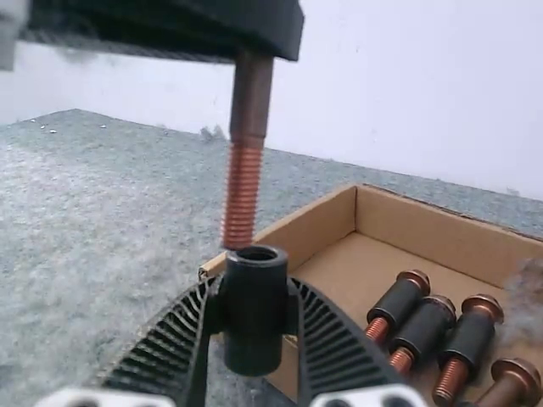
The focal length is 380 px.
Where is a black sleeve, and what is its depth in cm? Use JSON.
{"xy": [253, 315], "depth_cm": 11.3}
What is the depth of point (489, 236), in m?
0.24
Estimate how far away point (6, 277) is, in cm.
24.2
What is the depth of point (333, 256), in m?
0.27
